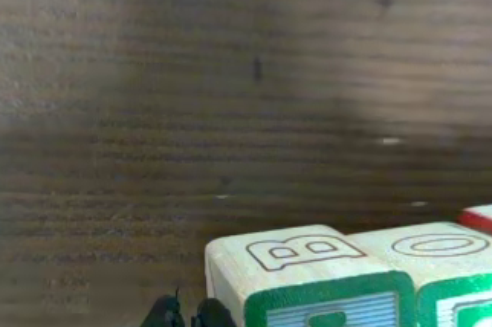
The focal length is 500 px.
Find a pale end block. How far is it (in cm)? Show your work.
Position in the image: (318, 301)
Edge pixels: (236, 323), (414, 323)
Span in pixels = 414 - 236 = 178 px
True span ≈ 3.0 cm
Depth = focal length × true span / span in pixels = 500 × 3.0 / 178 = 8.4 cm
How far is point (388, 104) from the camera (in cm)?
12.5
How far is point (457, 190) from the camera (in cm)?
12.8
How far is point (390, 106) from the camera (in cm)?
12.5
